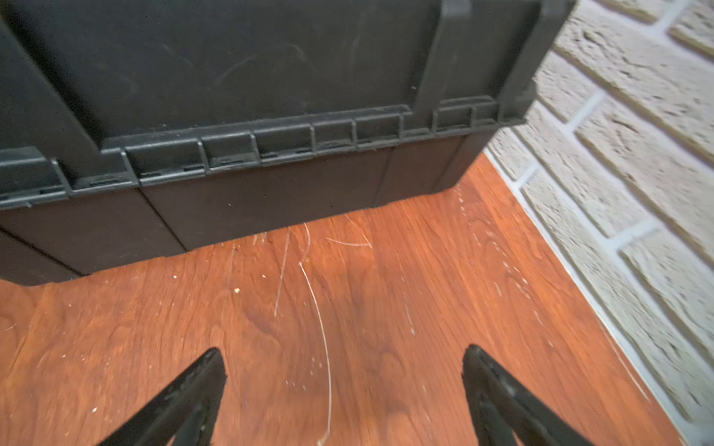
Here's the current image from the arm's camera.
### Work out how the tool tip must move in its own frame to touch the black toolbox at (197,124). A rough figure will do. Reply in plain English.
The gripper should go 7 centimetres left, 7 centimetres up and 7 centimetres forward.

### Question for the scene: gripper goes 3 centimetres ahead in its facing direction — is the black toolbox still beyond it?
yes

